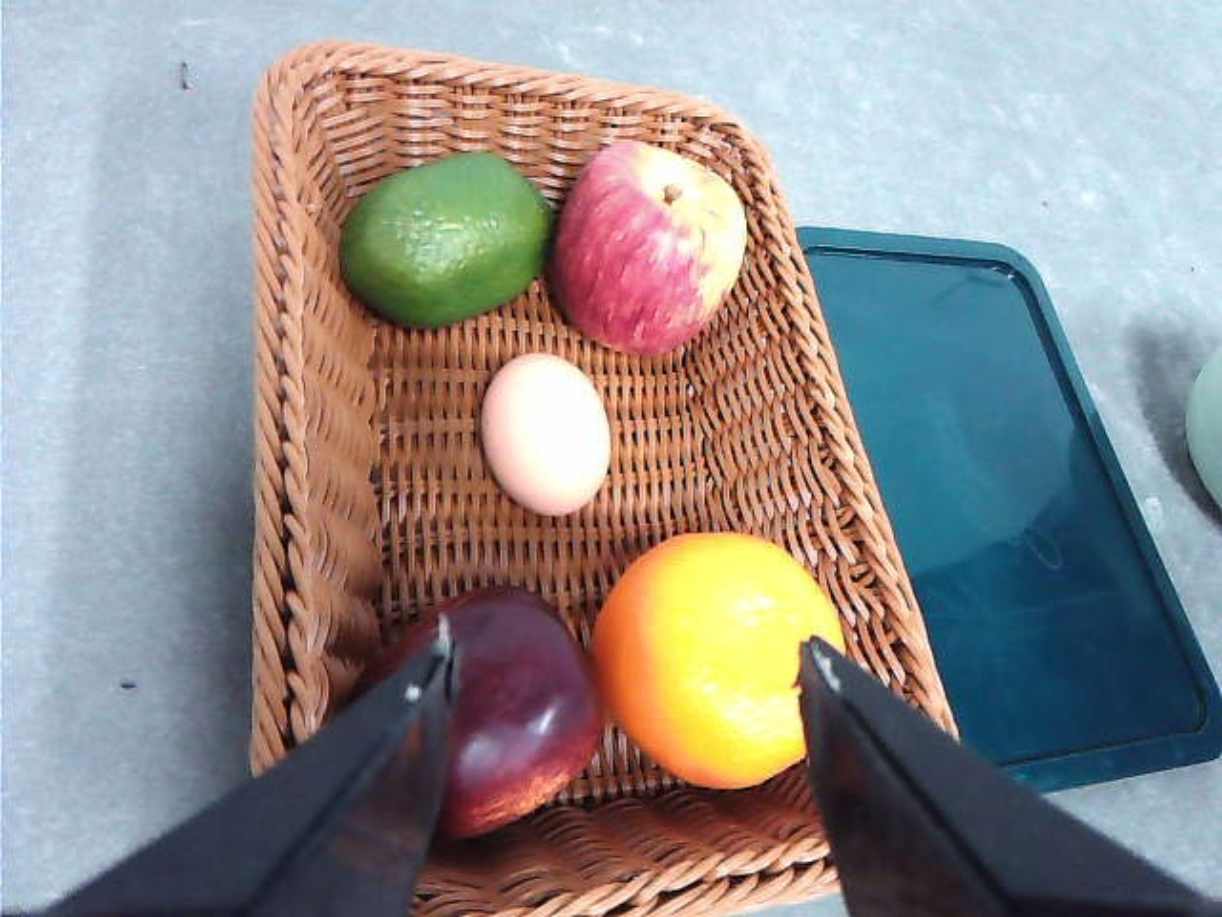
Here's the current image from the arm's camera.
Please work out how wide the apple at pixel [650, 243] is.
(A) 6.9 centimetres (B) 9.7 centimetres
A
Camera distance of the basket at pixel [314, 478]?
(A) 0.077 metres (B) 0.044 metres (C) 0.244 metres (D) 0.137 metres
C
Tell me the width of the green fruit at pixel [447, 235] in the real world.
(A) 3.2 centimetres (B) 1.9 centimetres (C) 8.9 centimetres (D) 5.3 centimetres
D
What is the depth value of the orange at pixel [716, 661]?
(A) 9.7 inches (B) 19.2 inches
A
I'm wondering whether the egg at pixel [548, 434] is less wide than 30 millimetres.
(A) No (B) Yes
A
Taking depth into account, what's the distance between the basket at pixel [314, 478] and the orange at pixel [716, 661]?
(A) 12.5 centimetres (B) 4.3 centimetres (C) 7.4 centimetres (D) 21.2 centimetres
A
